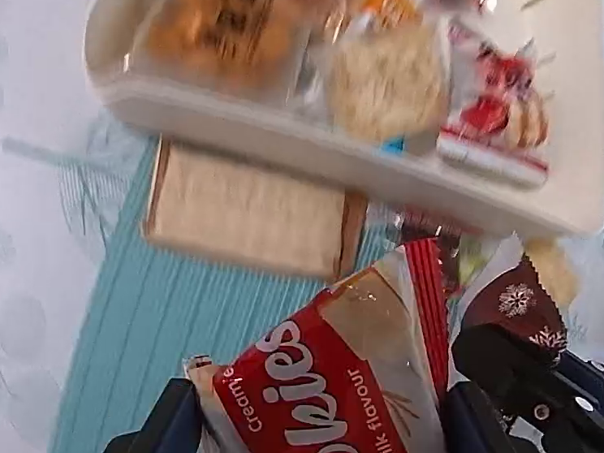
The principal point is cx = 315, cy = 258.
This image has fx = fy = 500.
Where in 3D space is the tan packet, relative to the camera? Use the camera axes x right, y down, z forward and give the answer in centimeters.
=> [-4.0, -2.8, 28.2]
